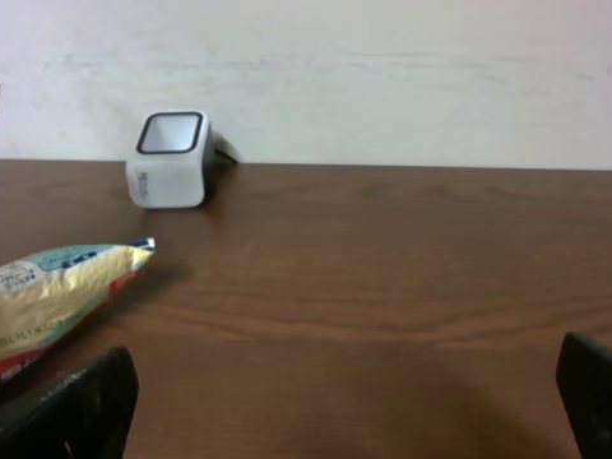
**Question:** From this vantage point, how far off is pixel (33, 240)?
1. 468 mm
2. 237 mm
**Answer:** 1.

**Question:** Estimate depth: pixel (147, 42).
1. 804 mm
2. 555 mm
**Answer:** 2.

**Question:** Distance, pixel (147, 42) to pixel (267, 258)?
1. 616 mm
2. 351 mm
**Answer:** 2.

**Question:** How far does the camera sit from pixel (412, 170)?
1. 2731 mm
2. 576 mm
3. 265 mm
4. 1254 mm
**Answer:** 2.

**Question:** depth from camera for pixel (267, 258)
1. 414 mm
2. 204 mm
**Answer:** 1.

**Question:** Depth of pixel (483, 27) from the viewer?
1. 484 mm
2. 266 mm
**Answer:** 1.

